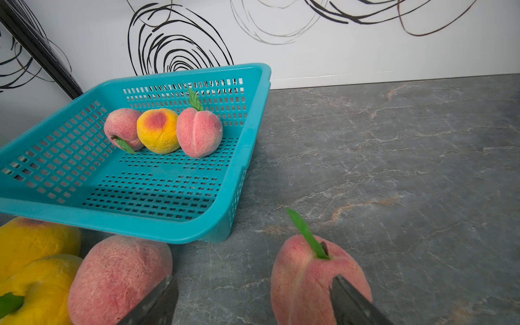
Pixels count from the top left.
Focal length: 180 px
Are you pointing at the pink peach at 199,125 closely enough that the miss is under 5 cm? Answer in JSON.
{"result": false}
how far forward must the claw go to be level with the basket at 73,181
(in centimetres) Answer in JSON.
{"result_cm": 19.3}
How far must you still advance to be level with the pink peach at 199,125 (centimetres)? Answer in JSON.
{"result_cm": 20.4}
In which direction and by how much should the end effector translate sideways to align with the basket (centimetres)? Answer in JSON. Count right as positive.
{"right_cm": -30.4}
